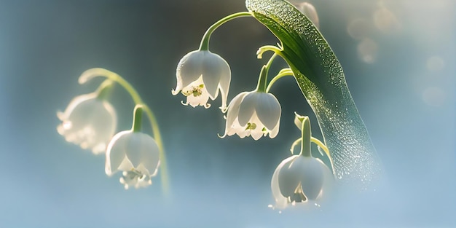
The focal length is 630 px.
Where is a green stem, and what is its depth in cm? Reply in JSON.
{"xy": [145, 108], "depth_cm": 10.2}
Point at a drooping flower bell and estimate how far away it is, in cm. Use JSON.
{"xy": [301, 176], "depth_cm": 8.2}
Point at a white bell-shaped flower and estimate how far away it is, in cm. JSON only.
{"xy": [88, 122], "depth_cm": 9.4}
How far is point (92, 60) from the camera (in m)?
0.102
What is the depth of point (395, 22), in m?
0.103
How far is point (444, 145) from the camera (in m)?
0.104
